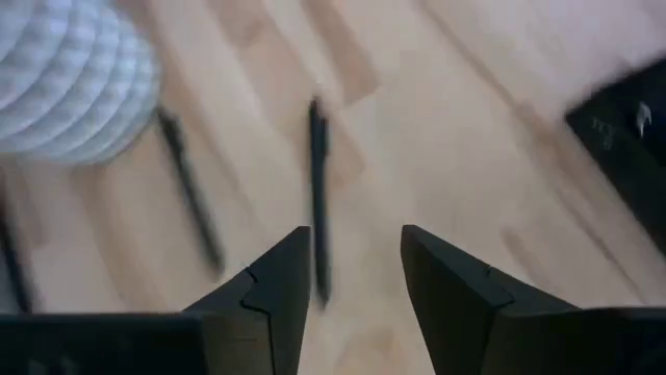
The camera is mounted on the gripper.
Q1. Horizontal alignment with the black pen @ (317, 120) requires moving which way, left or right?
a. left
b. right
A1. a

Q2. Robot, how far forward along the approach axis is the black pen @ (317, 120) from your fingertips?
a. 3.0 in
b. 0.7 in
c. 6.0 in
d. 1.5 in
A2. c

